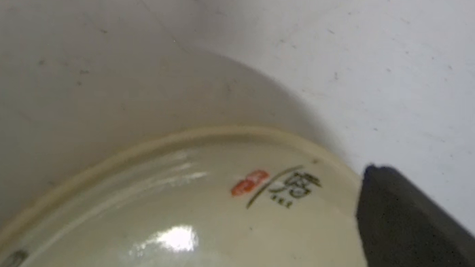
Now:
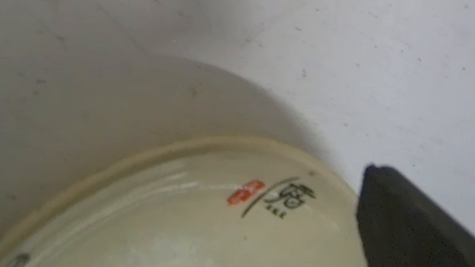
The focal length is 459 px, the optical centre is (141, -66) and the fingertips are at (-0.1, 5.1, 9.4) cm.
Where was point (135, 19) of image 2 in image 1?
[174, 15]
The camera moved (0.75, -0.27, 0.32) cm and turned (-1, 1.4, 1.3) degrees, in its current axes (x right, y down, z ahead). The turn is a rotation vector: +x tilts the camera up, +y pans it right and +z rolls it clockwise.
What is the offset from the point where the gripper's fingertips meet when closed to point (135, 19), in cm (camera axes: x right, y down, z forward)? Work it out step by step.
In image 1: (174, 15)
Lens distortion: small
Corrected for the turn = (174, 15) rotated by (1, -1.4, -1.3) degrees = (164, 6)
Disparity in x = 164 - 135 = 29 px
Pixels from centre = 164 - 141 = 23 px
Depth = (focal length × move right - pixels from centre × move ahead) / disparity = (459 × 0.75 - 23 × 0.32) / 29 = (344.25 - 7.36) / 29 = 336.89 / 29 = 11.6 cm
Right of the camera ≈ -0.2 cm
Down from the camera ≈ 2.0 cm
From the fingertips = (right, down, depth) - fingertips = (-0.2, 2.0, 11.6) - (-0.1, 5.1, 9.4) = (-0.1, -3.1, 2.2) cm
Between the fingers? no
